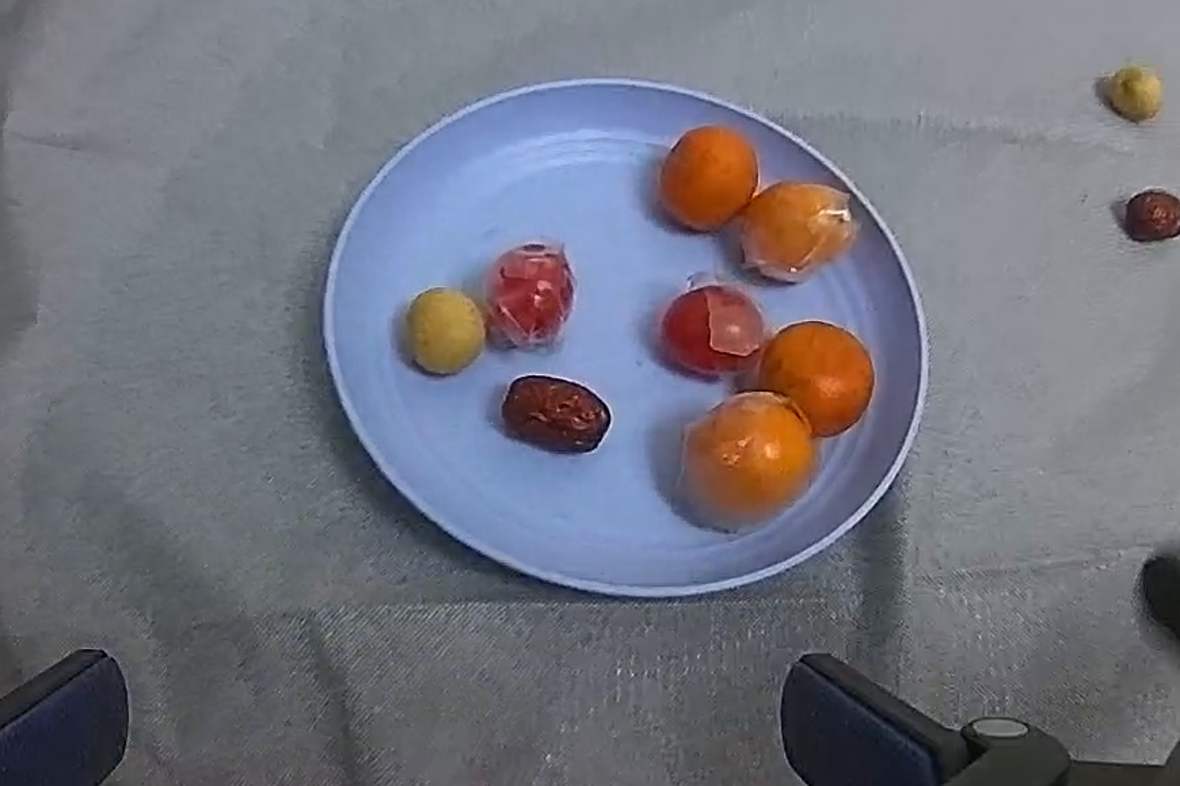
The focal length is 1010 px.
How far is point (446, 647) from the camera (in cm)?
28.1
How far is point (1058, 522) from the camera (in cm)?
29.5
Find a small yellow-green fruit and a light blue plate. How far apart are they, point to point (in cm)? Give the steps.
Small yellow-green fruit: pixel (1135, 90), depth ~ 36.8 cm
Light blue plate: pixel (540, 163), depth ~ 36.0 cm
Gap across the image ~ 28.5 cm
Depth gap = 36.8 - 36.0 = 0.8 cm
Total distance = sqrt(gap across the image**2 + depth gap**2) = sqrt(28.5**2 + 0.8**2) = 28.5 cm
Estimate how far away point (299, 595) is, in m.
0.290
